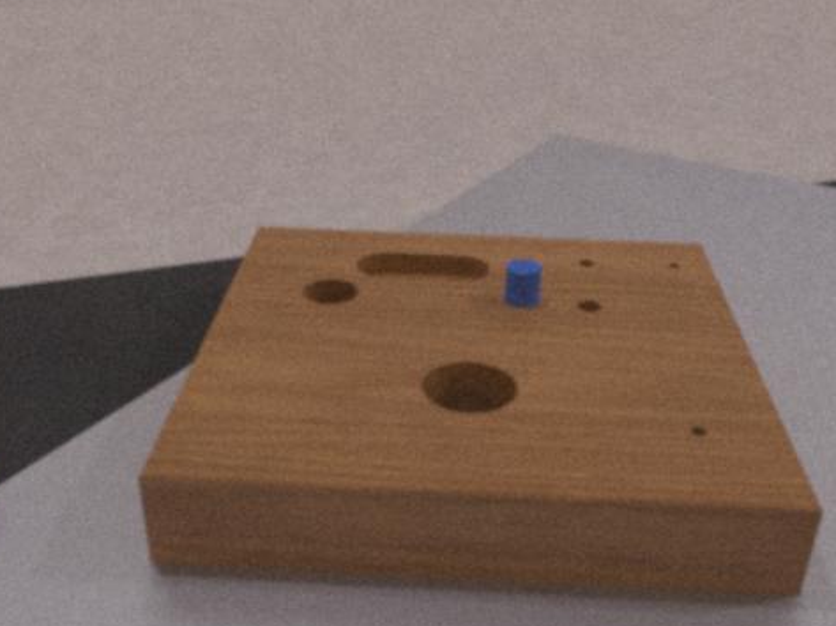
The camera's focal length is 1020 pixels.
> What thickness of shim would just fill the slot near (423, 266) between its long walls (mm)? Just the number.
24
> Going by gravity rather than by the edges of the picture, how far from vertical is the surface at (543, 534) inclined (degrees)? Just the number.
0
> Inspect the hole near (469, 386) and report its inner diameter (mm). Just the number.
31
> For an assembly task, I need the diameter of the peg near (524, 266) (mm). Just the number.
13
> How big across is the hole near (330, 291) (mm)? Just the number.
21
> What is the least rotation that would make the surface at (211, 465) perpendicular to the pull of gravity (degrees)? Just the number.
0
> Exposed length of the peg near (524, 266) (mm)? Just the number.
14
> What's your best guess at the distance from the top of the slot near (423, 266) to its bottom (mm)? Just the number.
9
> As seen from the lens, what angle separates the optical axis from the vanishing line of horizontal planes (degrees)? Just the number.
28
